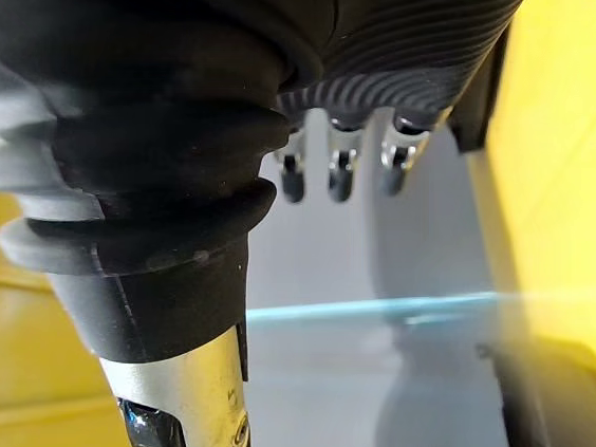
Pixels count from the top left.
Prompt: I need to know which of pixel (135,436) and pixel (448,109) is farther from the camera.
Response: Pixel (448,109) is further away.

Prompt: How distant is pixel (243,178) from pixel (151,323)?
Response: Roughly 0.038 metres in a straight line.

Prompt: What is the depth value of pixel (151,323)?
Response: I'd say 0.070 metres.

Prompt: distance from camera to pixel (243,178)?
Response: 0.066 metres, roughly.

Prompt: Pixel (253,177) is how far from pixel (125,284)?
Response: Approximately 0.034 metres.

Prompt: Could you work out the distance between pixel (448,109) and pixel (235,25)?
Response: Roughly 0.083 metres in a straight line.

